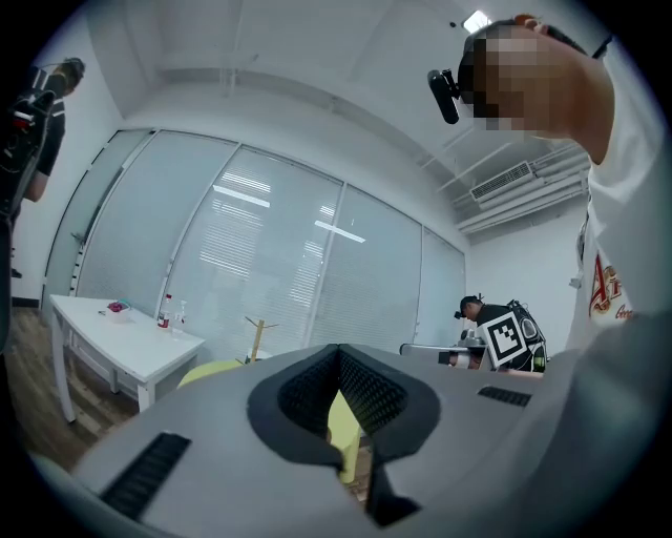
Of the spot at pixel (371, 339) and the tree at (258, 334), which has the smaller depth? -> tree at (258, 334)
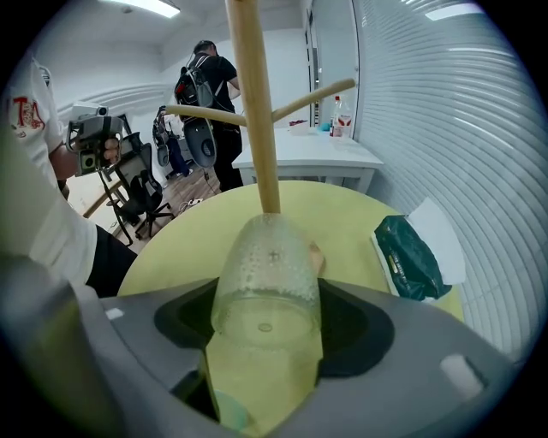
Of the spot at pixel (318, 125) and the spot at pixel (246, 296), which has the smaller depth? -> spot at pixel (246, 296)
